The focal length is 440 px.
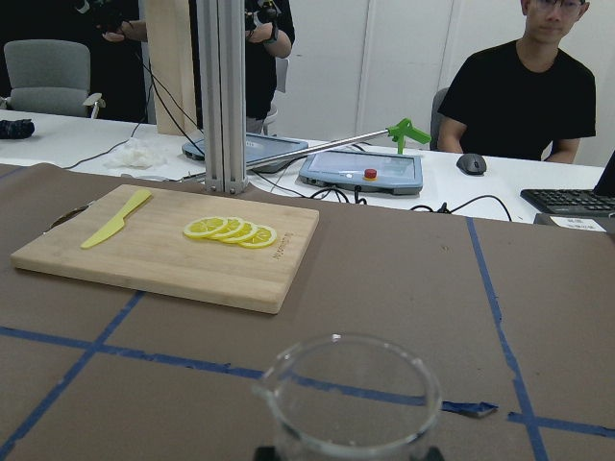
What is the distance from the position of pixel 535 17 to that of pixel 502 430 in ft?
4.732

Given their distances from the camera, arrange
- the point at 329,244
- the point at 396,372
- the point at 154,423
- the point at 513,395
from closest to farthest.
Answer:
the point at 396,372, the point at 154,423, the point at 513,395, the point at 329,244

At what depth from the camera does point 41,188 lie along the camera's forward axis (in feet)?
2.429

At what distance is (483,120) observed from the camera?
5.116 feet

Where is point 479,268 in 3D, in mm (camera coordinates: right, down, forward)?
(224, 52, 584)

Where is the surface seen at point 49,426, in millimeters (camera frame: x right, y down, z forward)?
(-201, 154, 344)

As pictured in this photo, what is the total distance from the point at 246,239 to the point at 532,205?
2.482ft

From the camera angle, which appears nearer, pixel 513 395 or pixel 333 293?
pixel 513 395

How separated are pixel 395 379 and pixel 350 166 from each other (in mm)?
910

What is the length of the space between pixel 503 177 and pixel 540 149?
50.8 cm

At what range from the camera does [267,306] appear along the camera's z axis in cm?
47.6

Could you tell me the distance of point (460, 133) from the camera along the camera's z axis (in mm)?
1598

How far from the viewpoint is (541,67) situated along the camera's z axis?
4.866 ft

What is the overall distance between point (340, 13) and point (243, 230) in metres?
2.112

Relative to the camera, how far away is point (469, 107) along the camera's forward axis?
1.566 m

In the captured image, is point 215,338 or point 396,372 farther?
point 215,338

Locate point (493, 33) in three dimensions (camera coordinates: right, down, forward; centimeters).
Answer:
(94.7, -100.6, 227.5)

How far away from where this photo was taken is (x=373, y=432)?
0.759 ft

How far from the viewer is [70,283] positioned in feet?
1.673

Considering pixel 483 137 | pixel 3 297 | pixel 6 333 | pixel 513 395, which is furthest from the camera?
pixel 483 137

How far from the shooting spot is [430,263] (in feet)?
1.930

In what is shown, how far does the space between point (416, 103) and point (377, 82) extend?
25.2 centimetres

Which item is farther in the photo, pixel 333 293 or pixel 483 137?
pixel 483 137
